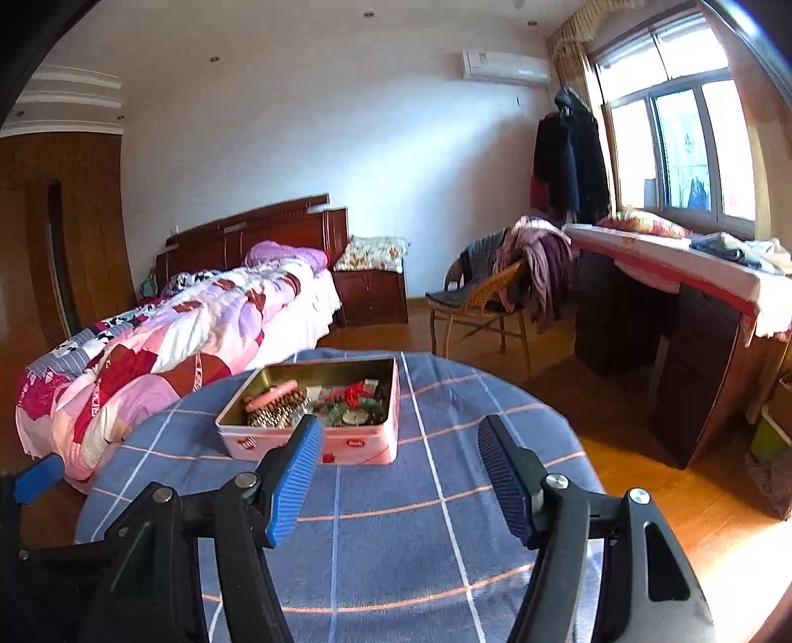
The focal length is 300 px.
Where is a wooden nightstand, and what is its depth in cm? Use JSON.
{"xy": [372, 296], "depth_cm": 216.9}
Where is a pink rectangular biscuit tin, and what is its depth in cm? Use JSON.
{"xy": [347, 445], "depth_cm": 27.0}
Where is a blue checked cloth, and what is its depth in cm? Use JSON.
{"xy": [405, 550], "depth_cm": 18.6}
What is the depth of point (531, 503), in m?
0.065
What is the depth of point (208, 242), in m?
2.194
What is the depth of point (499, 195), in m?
2.201
